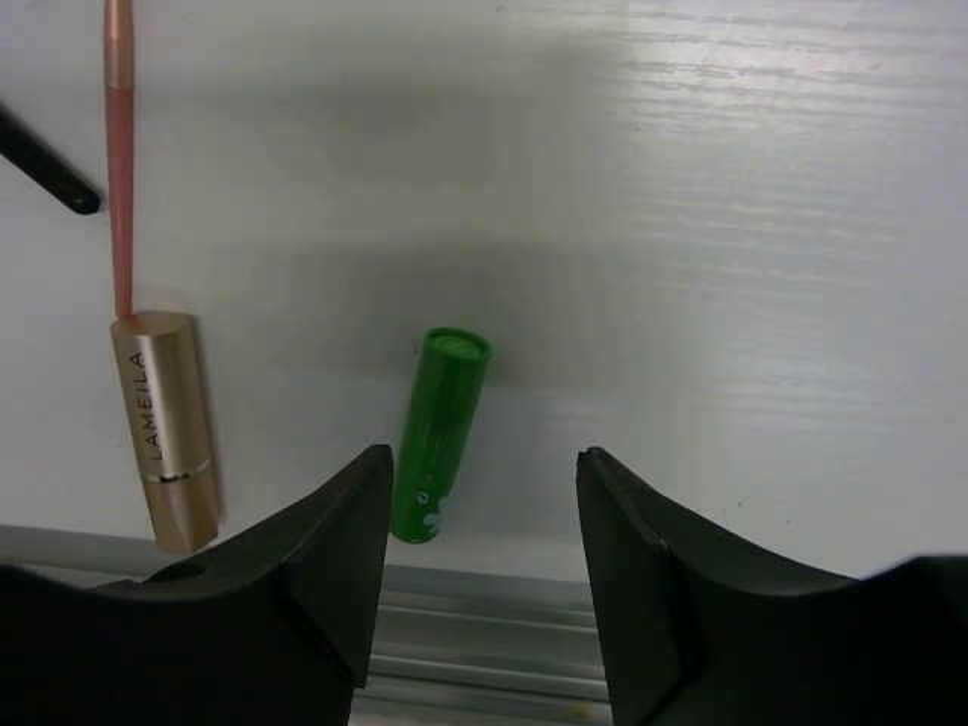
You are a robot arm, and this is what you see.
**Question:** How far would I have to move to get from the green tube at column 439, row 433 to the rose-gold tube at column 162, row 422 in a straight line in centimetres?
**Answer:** 8.5 cm

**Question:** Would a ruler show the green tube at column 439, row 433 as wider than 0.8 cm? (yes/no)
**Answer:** yes

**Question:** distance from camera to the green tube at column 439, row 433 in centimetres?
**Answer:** 17.2 cm

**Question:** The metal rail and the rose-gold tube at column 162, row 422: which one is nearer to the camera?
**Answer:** the rose-gold tube

